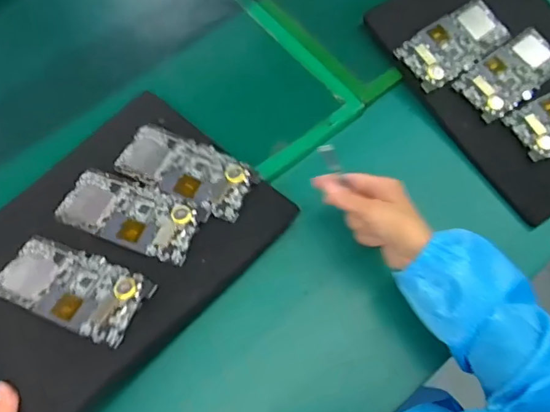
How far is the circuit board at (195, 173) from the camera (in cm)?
54.3
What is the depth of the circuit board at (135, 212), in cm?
51.4
